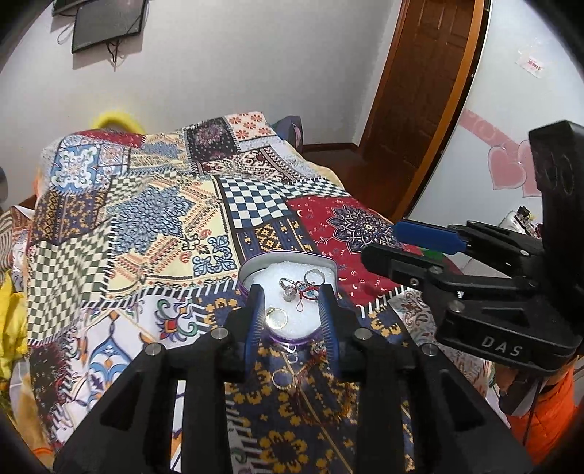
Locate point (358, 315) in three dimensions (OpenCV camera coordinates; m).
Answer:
(0.068, 0.084, 0.217)

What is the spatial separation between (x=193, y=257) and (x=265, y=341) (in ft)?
0.420

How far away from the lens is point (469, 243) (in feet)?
0.385

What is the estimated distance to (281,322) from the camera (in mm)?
187

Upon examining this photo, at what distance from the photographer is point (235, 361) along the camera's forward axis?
6.4cm

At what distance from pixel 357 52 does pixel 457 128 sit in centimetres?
114.2

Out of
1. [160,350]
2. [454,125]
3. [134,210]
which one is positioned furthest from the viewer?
[454,125]

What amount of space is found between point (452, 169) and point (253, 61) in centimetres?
128.7

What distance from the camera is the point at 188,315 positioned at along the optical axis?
7.78 inches

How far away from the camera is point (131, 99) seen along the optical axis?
0.814 m

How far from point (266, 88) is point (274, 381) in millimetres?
1550

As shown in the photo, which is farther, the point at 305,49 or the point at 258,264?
the point at 305,49

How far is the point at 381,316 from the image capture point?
0.213m

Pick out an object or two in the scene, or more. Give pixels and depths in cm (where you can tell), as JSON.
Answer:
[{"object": "gold ring", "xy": [276, 316]}, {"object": "red cord charm", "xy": [304, 292]}, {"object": "red cord bracelet", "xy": [310, 368]}, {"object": "patchwork bedspread", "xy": [153, 219], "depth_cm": 26.1}]

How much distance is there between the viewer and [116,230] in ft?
0.792

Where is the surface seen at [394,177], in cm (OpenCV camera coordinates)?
(90.1, -50.8, 179.8)

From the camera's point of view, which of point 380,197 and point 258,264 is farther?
point 380,197

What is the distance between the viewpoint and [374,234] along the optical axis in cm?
30.7
